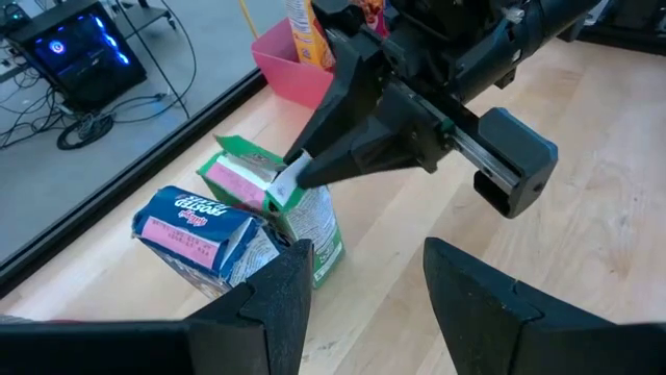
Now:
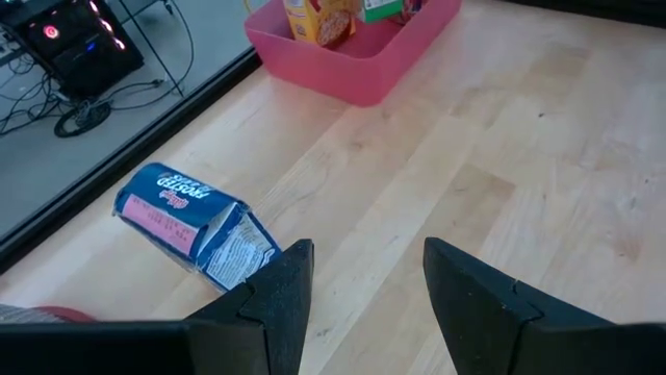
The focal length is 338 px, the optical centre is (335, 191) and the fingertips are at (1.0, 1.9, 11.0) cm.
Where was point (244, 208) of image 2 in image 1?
[259, 222]
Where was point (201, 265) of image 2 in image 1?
[224, 276]
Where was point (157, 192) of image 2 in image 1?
[176, 212]
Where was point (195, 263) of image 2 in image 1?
[218, 275]
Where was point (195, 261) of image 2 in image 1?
[218, 274]
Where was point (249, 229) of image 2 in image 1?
[263, 242]
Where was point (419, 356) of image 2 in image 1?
[421, 369]
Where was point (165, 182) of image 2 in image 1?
[183, 203]
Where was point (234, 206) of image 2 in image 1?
[250, 221]
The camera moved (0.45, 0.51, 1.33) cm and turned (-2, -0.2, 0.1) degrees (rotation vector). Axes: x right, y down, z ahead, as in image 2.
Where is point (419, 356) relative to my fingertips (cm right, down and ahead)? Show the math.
Same point in image 1: (421, 369)
Lens distortion: small
With the camera's turn undone = (421, 369) rotated by (2, 0.2, -0.1) degrees = (421, 354)
Disparity in x = 421 - 419 = 2 px, too small to triangulate
Estimated depth ≈ 22.5 cm
Right of the camera = (x - centre x) × depth / focal length = (419 - 335) × 22.5 / 338 = 5.6 cm
Down from the camera = (y - centre y) × depth / focal length = (356 - 191) × 22.5 / 338 = 11.0 cm
From the fingertips = (right, down, depth) - fingertips = (5.6, 11.0, 22.5) - (1.0, 1.9, 11.0) = (4.6, 9.1, 11.5) cm
Between the fingers? no
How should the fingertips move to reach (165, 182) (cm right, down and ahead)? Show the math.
Same point in image 1: (183, 203)
Lens distortion: small
With the camera's turn undone = (183, 203) rotated by (2, 0.2, -0.1) degrees = (185, 191)
Disparity in x = 185 - 165 = 20 px
Pixels from centre = 185 - 335 = -150 px
Depth = (focal length × move right - pixels from centre × move ahead) / disparity = (338 × 0.45 - (-150) × 1.33) / 20 = (152.1 - (-199.5)) / 20 = 351.6 / 20 = 17.6 cm
Right of the camera = (x - centre x) × depth / focal length = (165 - 335) × 17.6 / 338 = -8.9 cm
Down from the camera = (y - centre y) × depth / focal length = (182 - 191) × 17.6 / 338 = -0.5 cm
From the fingertips = (right, down, depth) - fingertips = (-8.9, -0.5, 17.6) - (1.0, 1.9, 11.0) = (-9.9, -2.4, 6.6) cm
Between the fingers? no
